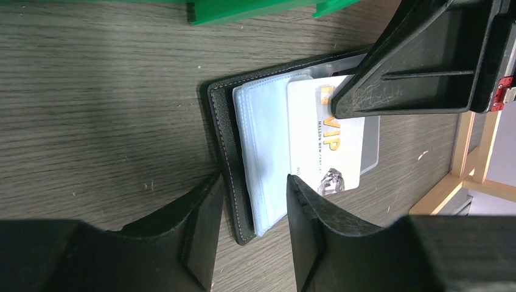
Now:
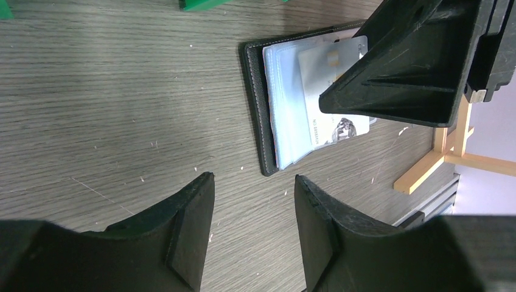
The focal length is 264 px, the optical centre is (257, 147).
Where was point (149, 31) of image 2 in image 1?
[148, 49]
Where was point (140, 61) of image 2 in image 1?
[136, 86]
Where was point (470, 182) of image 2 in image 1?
[483, 205]
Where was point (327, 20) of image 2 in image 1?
[354, 36]
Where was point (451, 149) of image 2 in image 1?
[471, 173]
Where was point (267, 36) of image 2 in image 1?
[288, 55]
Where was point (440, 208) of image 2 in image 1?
hidden
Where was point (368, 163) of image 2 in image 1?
[385, 191]
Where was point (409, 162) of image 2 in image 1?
[426, 187]
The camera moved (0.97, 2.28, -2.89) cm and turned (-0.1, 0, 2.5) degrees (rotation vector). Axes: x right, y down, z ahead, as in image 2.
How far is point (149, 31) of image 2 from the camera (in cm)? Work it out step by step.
Same point in image 1: (148, 49)
Lens distortion: small
Without the rotation = (148, 49) rotated by (0.1, 0, -2.5) degrees = (144, 53)
Parallax in y = 53 - 31 = 22 px
Pixels from centre = 53 - 147 = -94 px
Depth = (focal length · move down - pixels from centre · move ahead) / parallax = (264 · 2.28 - (-94) · (-2.89)) / 22 = (601.92 - 271.66) / 22 = 330.26 / 22 = 15.0 cm
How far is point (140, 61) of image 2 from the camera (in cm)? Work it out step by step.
Same point in image 1: (136, 86)
Lens distortion: small
Without the rotation = (136, 86) rotated by (0.1, 0, -2.5) degrees = (133, 91)
Parallax in y = 91 - 61 = 30 px
Pixels from centre = 91 - 147 = -56 px
Depth = (focal length · move down - pixels from centre · move ahead) / parallax = (264 · 2.28 - (-56) · (-2.89)) / 30 = (601.92 - 161.84) / 30 = 440.08 / 30 = 14.7 cm
